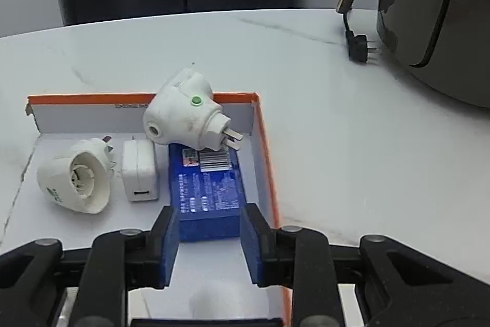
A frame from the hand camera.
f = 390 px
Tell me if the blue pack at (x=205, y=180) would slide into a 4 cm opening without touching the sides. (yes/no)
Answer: No.
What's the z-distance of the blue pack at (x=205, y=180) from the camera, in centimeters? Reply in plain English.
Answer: Relative to the camera, the blue pack at (x=205, y=180) sits at a depth of 30.1 cm.
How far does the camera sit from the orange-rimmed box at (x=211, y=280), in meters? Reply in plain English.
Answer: The orange-rimmed box at (x=211, y=280) has a depth from the camera of 0.271 m.
